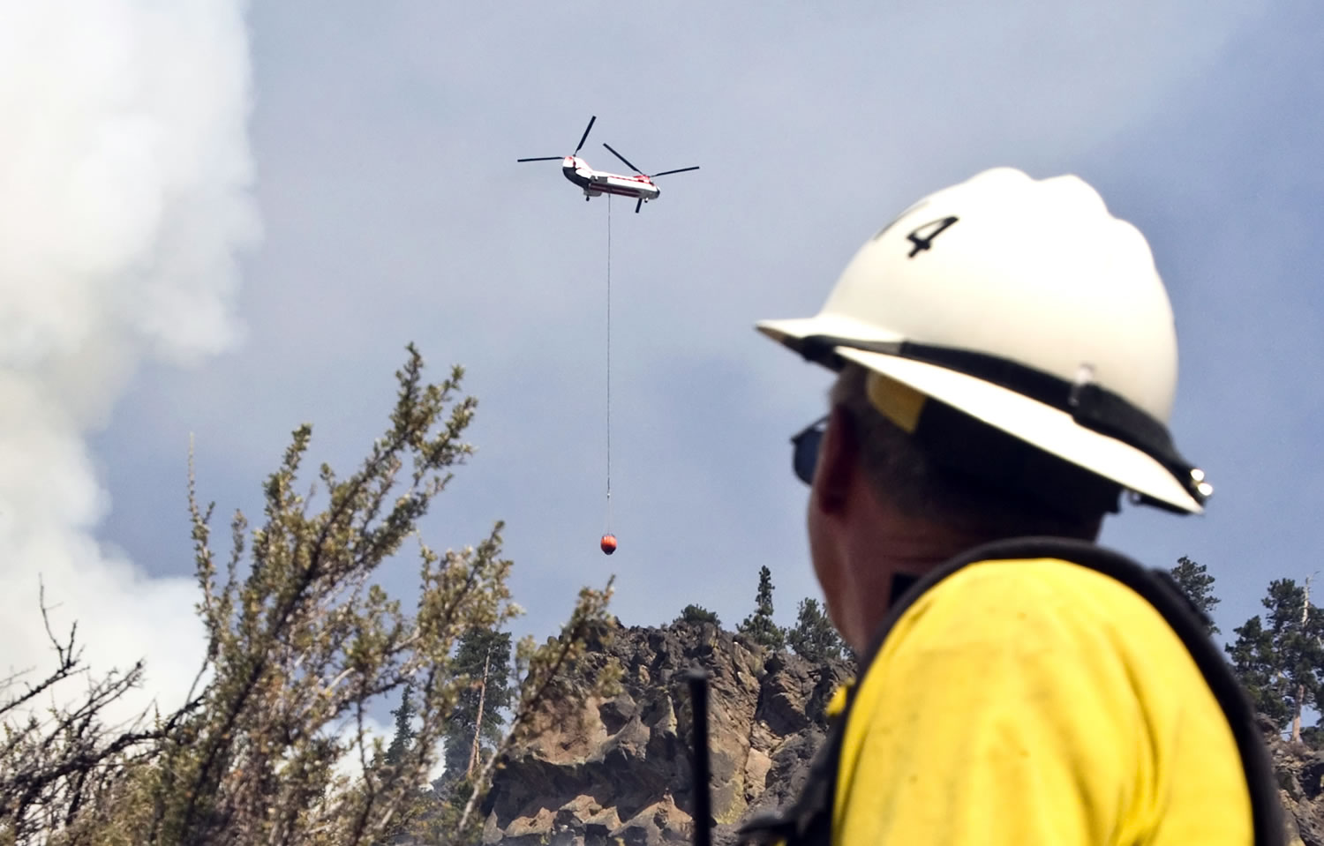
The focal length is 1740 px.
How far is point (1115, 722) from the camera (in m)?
0.849
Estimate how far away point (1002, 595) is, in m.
0.866
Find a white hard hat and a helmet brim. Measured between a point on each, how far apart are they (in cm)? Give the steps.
White hard hat: at (1019, 323), depth ≈ 104.0 cm
Helmet brim: at (998, 410), depth ≈ 100.5 cm
Gap in the image plane ≈ 5.6 cm
Depth gap = 104.0 − 100.5 = 3.5 cm
Total distance = √(gap in the image plane² + depth gap²) = √(5.6² + 3.5²) = 6.6 cm
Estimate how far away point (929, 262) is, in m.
1.091
